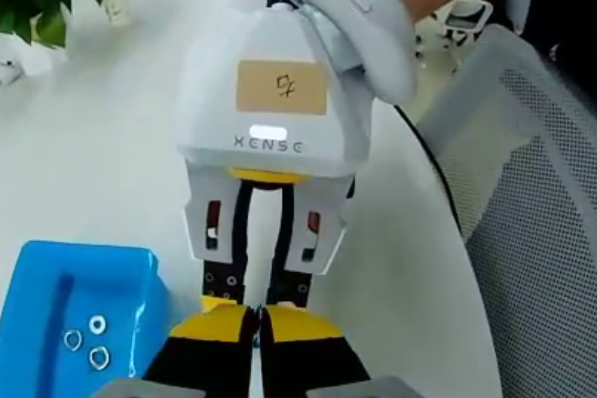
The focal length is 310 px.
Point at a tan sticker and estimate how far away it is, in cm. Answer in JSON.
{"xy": [275, 88], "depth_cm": 8.8}
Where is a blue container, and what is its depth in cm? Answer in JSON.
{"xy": [64, 282], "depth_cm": 22.4}
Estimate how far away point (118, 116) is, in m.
0.389
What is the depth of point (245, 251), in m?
0.170
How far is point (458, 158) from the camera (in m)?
0.298
